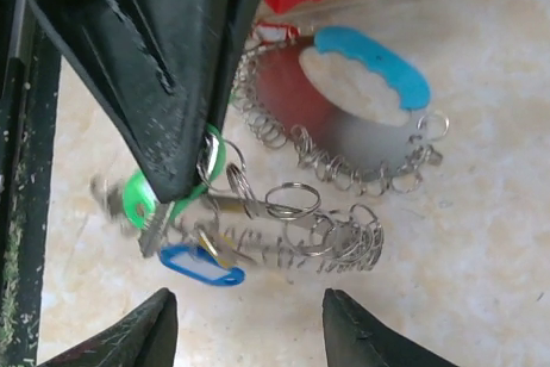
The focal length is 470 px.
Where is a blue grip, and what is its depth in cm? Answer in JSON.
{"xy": [343, 41], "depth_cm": 40.8}
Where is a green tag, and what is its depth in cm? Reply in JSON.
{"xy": [139, 199], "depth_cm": 16.8}
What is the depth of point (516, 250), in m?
0.336
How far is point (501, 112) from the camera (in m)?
0.376
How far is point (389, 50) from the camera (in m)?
0.402
